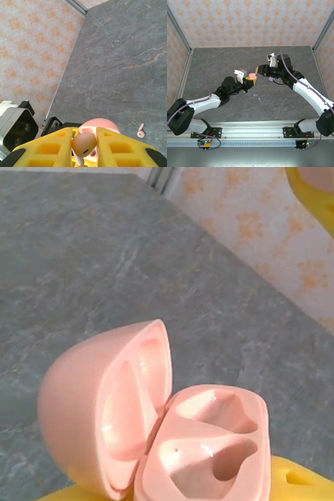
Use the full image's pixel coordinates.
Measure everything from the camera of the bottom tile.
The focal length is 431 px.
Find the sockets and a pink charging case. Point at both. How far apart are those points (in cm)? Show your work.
Sockets: at (217, 440), depth ≈ 7.5 cm
Pink charging case: at (203, 484), depth ≈ 7.1 cm
Difference in the image plane ≈ 0.7 cm
Depth difference = 7.5 - 7.1 = 0.4 cm
Total distance = √(difference in the image plane² + depth difference²) = √(0.7² + 0.4²) = 0.8 cm
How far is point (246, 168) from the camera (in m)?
0.721
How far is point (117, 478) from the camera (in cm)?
6.6
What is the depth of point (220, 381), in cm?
44.5
